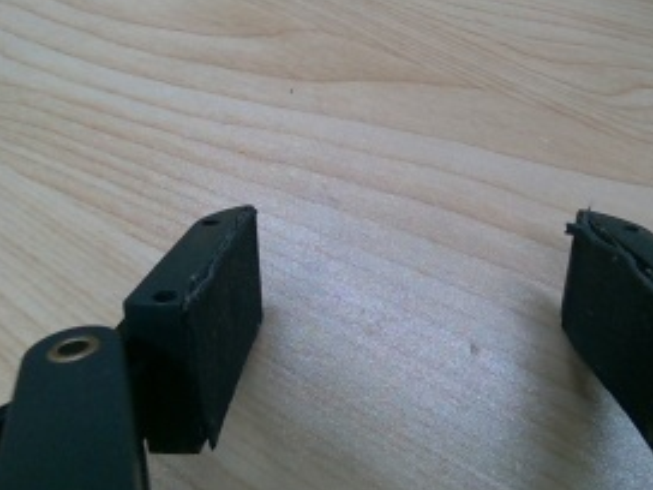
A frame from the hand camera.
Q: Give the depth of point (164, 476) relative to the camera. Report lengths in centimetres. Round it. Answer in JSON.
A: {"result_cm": 9}
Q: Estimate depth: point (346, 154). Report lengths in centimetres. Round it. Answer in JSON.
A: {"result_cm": 13}
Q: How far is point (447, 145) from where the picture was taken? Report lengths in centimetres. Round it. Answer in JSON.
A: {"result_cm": 13}
